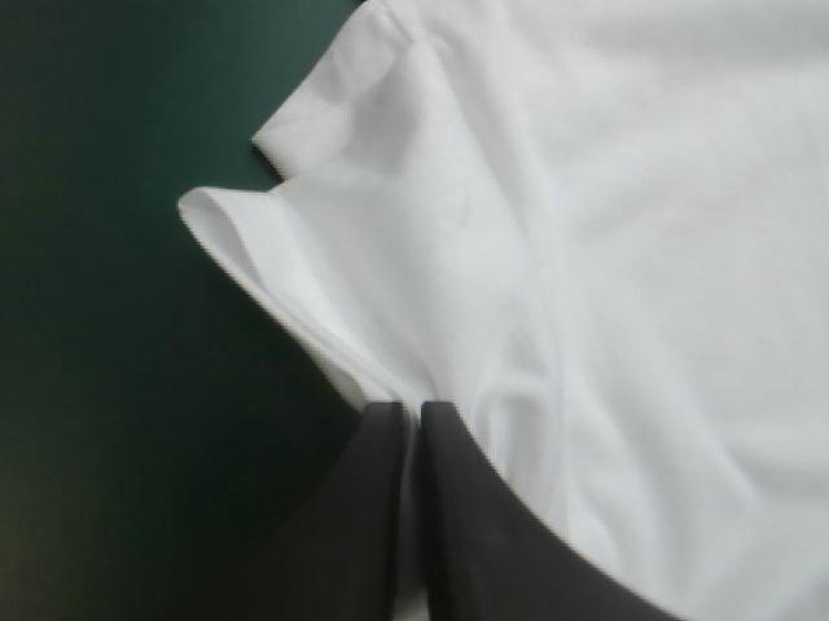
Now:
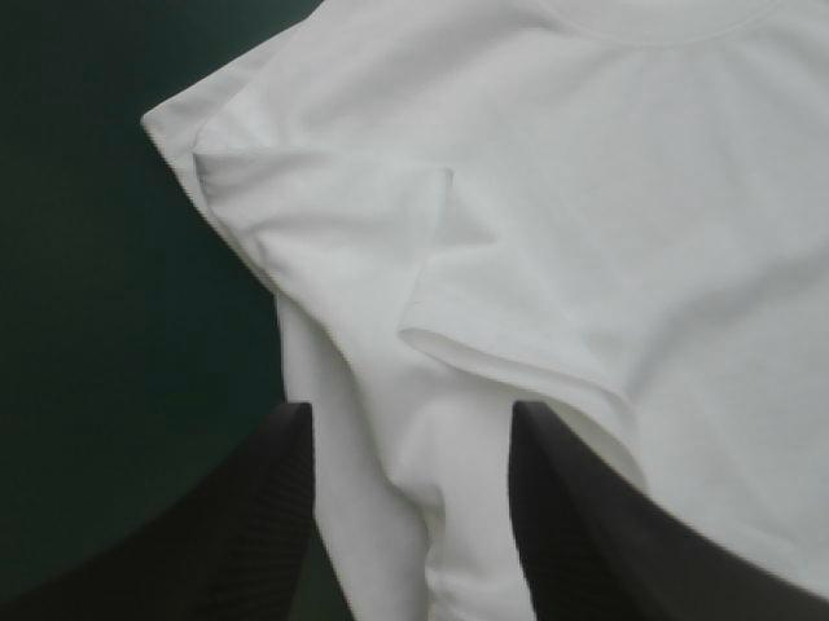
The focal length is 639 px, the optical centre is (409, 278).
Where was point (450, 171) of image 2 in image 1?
[733, 183]
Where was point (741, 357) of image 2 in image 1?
out of view
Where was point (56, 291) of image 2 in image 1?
[116, 103]
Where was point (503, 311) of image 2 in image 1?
[748, 396]
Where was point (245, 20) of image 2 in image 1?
out of view
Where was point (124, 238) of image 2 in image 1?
[256, 74]
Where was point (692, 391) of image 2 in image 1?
out of view
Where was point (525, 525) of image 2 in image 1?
on the gripper
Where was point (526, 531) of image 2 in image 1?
on the gripper
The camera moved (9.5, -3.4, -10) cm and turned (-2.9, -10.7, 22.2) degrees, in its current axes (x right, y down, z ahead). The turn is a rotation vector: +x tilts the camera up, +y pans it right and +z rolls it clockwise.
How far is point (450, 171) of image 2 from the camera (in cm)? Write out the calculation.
In image 1: (733, 183)
Lens distortion: small
Corrected for the turn = (733, 183) rotated by (2.9, 10.7, -22.2) degrees = (826, -19)
Disparity in x = 826 - 450 = 376 px
Pixels from centre = 826 - 409 = 417 px
Depth = (focal length · move right - pixels from centre · move ahead) / disparity = (639 · 9.5 - 417 · (-10)) / 376 = (6070.5 - (-4170)) / 376 = 10240.5 / 376 = 27.2 cm
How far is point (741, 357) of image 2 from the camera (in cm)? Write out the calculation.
In image 1: out of view, so can't triangulate
Depth ≈ 25.6 cm
